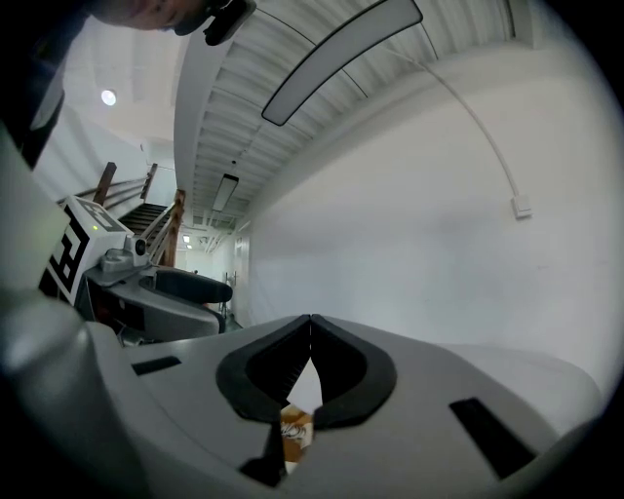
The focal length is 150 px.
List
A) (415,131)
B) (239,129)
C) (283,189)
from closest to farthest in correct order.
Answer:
(415,131)
(239,129)
(283,189)

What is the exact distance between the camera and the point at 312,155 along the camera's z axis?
4.048 feet

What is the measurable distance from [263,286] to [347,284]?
1.19m

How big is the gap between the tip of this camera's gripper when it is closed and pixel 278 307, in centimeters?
147.0

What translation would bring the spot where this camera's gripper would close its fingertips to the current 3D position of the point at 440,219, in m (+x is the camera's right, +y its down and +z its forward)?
(0.559, -0.170, 0.417)

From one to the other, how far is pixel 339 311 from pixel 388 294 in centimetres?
33.9

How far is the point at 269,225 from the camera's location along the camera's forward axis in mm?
1730

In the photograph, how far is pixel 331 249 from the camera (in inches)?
38.75

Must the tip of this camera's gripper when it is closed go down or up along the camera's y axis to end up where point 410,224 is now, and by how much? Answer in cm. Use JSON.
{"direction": "up", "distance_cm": 15.6}

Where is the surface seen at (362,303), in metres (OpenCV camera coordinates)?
(0.274, 0.317, 0.773)

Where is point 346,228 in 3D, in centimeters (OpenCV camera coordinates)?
(20.8, -11.2, 90.2)

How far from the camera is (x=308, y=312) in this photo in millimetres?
1089

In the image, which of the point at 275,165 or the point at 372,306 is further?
the point at 275,165

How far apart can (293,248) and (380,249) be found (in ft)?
2.55

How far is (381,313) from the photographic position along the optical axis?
0.69 meters

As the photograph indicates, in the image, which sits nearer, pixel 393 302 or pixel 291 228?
pixel 393 302

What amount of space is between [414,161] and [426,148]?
0.09 metres

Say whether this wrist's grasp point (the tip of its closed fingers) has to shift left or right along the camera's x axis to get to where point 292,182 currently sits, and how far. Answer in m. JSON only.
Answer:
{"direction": "left", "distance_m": 0.195}

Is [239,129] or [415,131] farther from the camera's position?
[239,129]

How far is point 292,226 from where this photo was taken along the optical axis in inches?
52.93

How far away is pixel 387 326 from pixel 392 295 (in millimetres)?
165

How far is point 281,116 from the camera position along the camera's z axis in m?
0.76

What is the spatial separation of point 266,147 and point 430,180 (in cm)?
152.4

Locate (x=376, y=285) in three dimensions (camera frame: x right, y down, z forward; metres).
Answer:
(0.332, 0.200, 0.725)

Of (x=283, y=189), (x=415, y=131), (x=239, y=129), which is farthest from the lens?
(x=283, y=189)

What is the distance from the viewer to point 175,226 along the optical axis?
5.128 ft

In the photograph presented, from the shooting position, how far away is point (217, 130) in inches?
41.14
